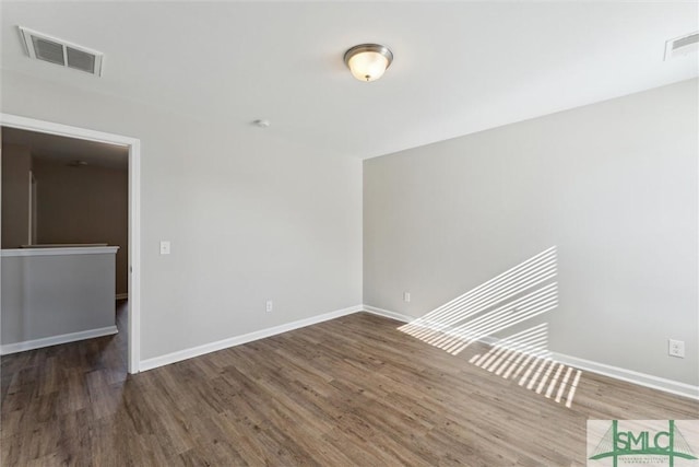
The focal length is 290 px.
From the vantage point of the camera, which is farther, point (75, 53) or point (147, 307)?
point (147, 307)

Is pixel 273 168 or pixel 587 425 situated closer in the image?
pixel 587 425

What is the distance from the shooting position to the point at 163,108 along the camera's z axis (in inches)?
110

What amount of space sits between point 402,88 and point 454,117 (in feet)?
3.02

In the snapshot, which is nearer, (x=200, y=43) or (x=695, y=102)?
(x=200, y=43)

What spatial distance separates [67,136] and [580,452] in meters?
4.32

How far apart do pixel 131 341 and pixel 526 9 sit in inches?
151

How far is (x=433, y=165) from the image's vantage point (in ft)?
12.7

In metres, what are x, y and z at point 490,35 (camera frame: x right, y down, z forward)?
(0.87, -1.22, 1.77)

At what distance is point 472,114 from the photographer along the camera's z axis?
2965 millimetres

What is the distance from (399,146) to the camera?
407cm

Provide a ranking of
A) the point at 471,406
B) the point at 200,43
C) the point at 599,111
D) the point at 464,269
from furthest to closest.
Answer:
the point at 464,269, the point at 599,111, the point at 471,406, the point at 200,43

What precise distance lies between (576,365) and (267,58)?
149 inches

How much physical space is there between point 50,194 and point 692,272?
8.75 meters

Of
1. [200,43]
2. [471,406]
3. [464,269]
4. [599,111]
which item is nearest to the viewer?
[200,43]

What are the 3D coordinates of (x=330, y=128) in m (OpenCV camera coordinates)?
(-0.22, -1.23, 3.38)

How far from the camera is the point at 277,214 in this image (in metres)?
3.73

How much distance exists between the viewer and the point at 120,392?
234cm

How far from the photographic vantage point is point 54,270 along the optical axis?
3.43 m

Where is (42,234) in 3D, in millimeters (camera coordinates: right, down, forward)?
(-5476, 19, 5133)

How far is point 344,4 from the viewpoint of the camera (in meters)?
1.54

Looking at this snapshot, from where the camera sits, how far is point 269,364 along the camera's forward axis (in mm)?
2836

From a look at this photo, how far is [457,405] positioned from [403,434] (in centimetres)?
56
